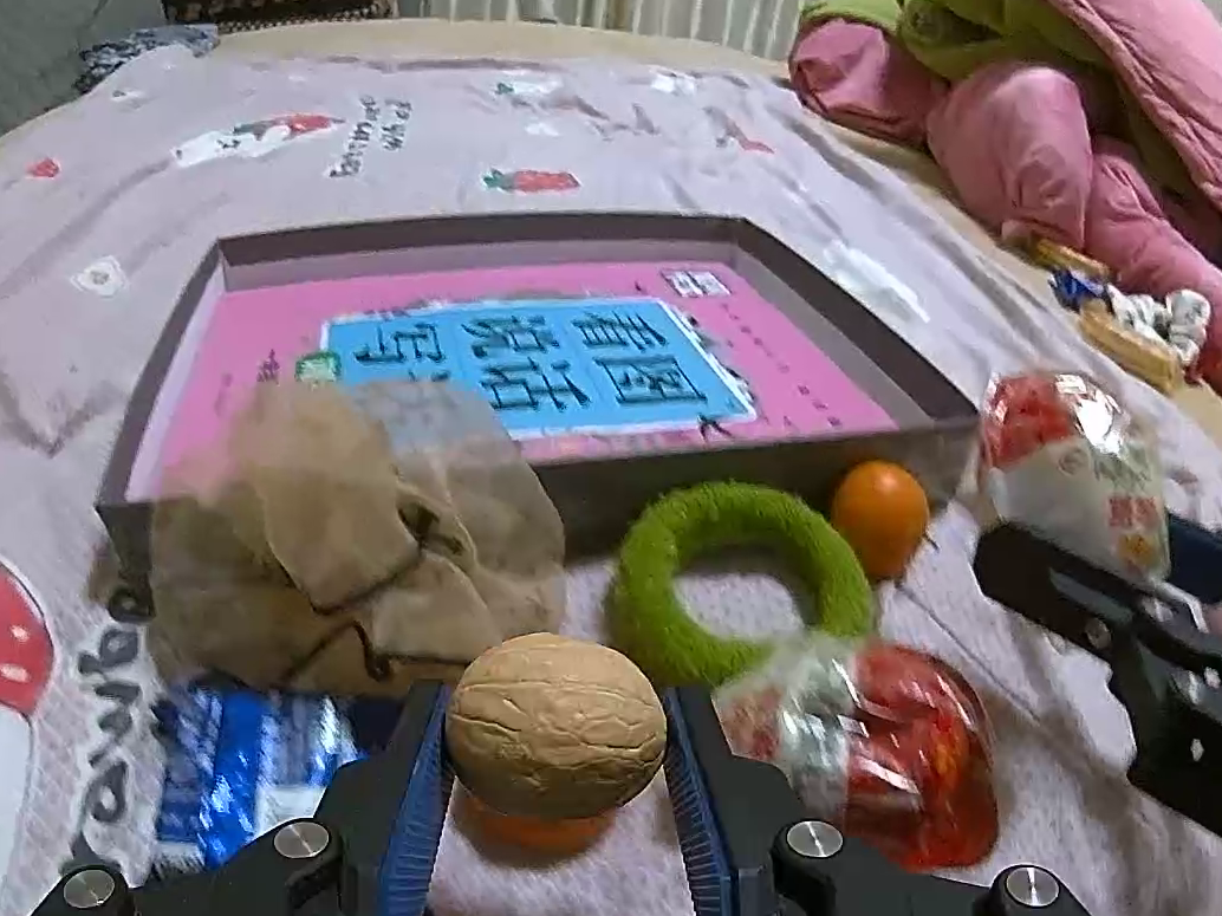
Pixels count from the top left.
<question>If this photo were flipped left-to-right, would the tan walnut appear to the right or left of the blue snack packet located at [248, 765]?
[a] left
[b] right</question>
<answer>a</answer>
<question>To start with the rightmost of the two items in the image, which should the arm pick up, the blue snack packet located at [248, 765] or the tan walnut?
[a] the blue snack packet
[b] the tan walnut</question>
<answer>b</answer>
